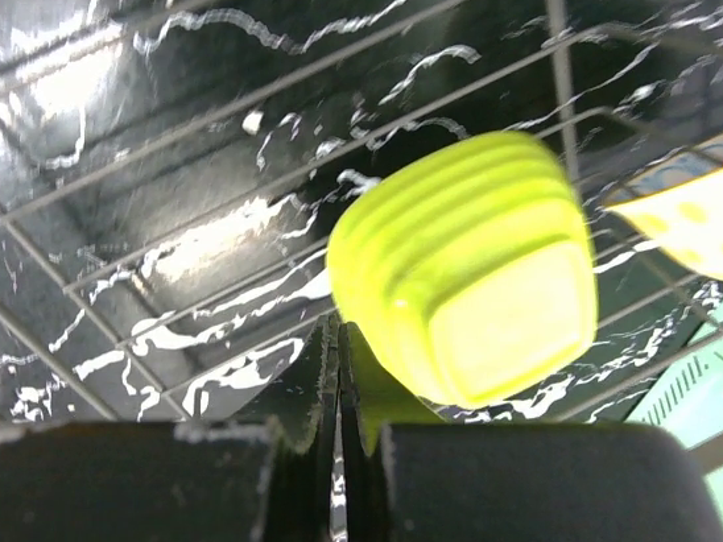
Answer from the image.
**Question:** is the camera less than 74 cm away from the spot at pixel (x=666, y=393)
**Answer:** yes

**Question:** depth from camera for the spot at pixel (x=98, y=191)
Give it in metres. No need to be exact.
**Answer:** Its depth is about 0.18 m.

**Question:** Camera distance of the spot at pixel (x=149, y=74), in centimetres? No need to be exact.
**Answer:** About 17 cm.

